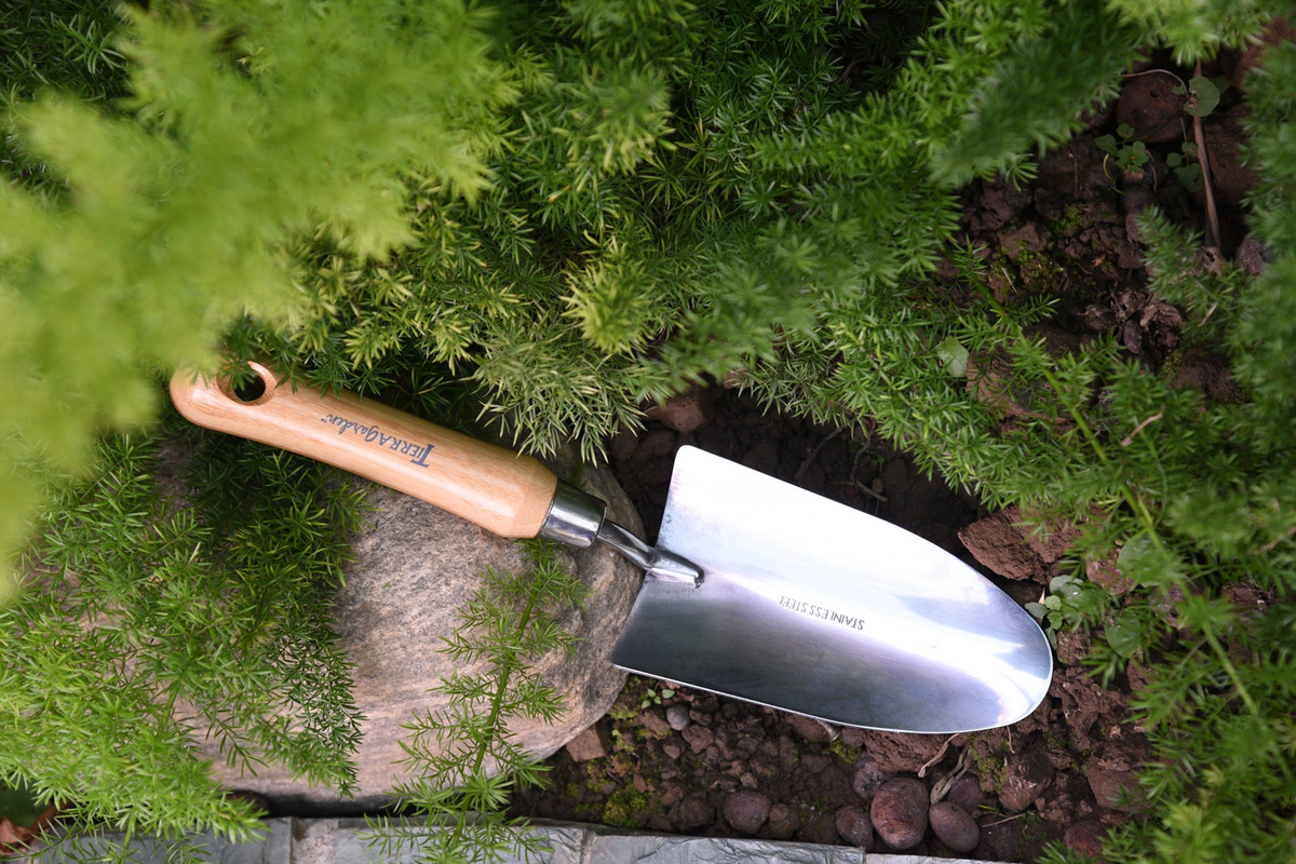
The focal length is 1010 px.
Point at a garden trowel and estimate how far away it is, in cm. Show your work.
Position in the image: (709, 570)
Edge pixels: (177, 376), (1045, 687)
Size in pixels = √((1045 − 177)² + (687 − 376)²) = 922 px
Real size ≈ 31.9 cm
Distance = focal length × real size ÷ size in pixels = 1010 × 31.9 ÷ 922 = 34.9 cm
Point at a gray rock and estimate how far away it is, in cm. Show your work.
Position in the image: (426, 609)
Edge pixels: (215, 777), (639, 524)
Size in pixels = √((639 − 215)² + (777 − 524)²) = 494 px
Real size ≈ 16.7 cm
Distance = focal length × real size ÷ size in pixels = 1010 × 16.7 ÷ 494 = 34.1 cm
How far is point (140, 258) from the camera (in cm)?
23.9
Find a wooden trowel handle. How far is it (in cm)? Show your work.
Position in the image: (378, 448)
Edge pixels: (171, 378), (550, 502)
Size in pixels = √((550 − 171)² + (502 − 378)²) = 399 px
Real size ≈ 12.3 cm
Distance = focal length × real size ÷ size in pixels = 1010 × 12.3 ÷ 399 = 31.1 cm
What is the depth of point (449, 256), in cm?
28.8
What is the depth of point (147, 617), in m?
0.296
